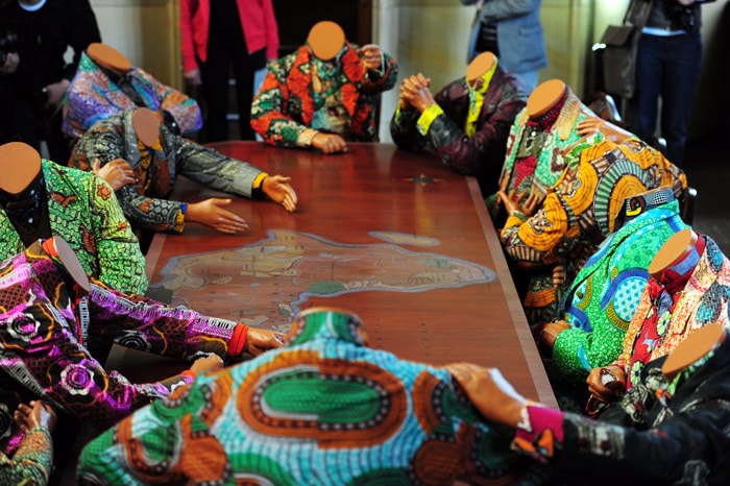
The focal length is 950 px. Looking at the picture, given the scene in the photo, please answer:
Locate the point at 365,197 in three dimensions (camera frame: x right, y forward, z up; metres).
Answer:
(0.00, 3.20, 0.15)

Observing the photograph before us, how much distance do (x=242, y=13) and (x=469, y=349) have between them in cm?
340

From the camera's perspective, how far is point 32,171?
2236mm

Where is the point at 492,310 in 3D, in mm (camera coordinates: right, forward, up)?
(302, 2254, -159)

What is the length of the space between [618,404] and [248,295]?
3.19ft

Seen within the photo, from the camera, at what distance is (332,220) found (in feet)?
9.67

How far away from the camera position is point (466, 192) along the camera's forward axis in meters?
3.29

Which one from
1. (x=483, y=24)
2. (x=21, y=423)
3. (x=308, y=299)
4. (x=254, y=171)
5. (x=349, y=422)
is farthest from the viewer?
(x=483, y=24)

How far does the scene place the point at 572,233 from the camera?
8.75 ft

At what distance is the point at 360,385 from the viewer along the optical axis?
129 cm

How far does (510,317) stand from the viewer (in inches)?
87.0

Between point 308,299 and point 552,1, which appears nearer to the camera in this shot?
point 308,299

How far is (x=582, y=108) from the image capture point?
9.77 ft

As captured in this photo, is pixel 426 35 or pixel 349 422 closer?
pixel 349 422

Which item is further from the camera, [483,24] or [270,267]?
[483,24]

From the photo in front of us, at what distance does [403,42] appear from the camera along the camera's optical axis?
6.12m

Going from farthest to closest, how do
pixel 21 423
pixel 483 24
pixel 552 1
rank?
pixel 552 1 > pixel 483 24 > pixel 21 423

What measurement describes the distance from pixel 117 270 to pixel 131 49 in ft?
12.8

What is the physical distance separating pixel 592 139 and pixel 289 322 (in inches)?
44.5

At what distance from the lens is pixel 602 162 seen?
2.59 m

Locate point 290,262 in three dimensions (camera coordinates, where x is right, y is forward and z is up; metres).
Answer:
(-0.20, 2.59, -0.05)

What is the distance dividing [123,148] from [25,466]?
1.55 m

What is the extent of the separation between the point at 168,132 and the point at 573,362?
168 centimetres
